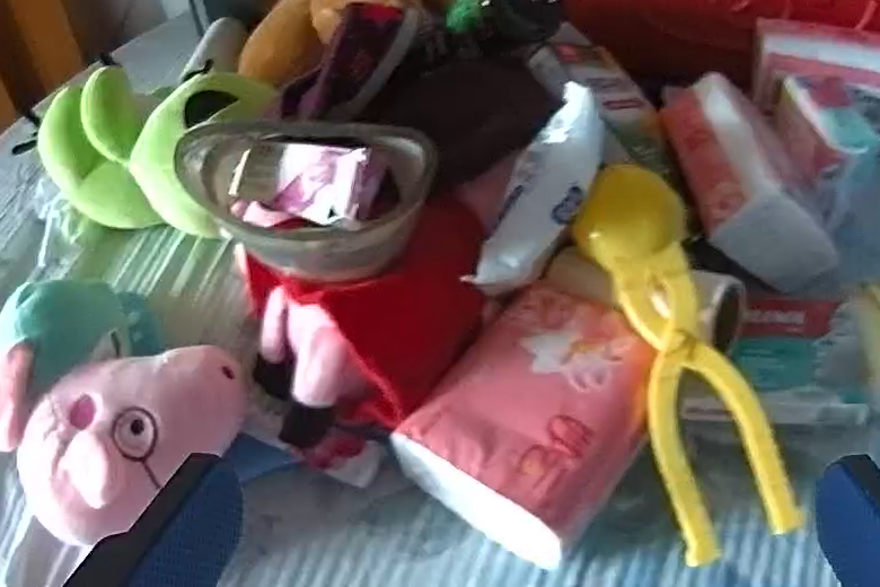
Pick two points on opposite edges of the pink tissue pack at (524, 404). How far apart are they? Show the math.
Actual size ≈ 8.8 cm
Edge pixels: (462, 358), (621, 475)
Apparent size = √((621 - 462)² + (475 - 358)²) = 197 px
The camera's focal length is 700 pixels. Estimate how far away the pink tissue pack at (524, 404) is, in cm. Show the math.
Depth = focal length × actual size / apparent size = 700 × 8.8 / 197 = 31.3 cm
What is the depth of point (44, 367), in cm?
28.2
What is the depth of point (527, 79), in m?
0.379
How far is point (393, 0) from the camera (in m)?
0.431
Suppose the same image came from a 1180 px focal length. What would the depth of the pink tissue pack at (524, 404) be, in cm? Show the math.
Depth = focal length × actual size / apparent size = 1180 × 8.8 / 197 = 52.7 cm
